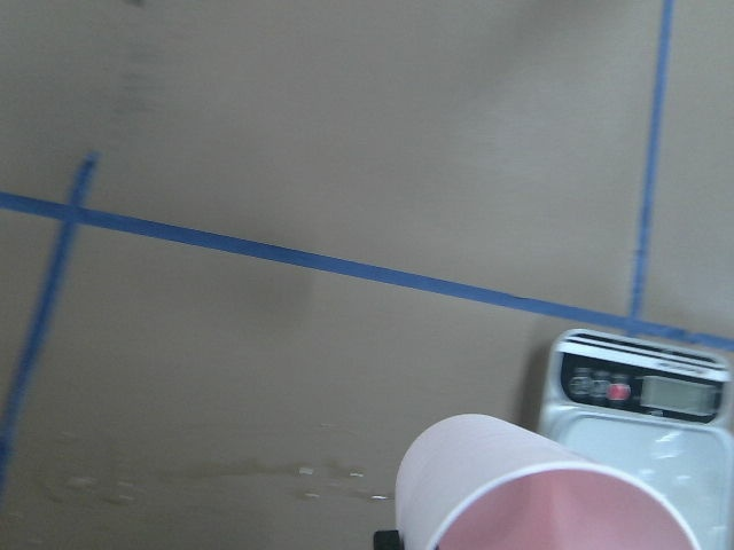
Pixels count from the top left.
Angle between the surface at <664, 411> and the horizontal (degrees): 2 deg
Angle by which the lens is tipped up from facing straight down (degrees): 14 deg
